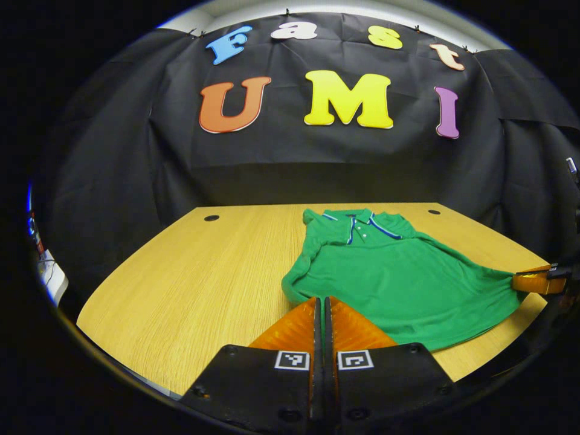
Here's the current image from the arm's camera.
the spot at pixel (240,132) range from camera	65.3 centimetres
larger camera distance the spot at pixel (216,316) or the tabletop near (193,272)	The tabletop near (193,272)
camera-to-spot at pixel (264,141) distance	65.7 centimetres
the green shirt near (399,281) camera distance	25.6 centimetres
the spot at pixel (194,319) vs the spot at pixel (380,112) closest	The spot at pixel (194,319)
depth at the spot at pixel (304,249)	36.9 centimetres
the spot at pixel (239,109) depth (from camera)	63.0 centimetres
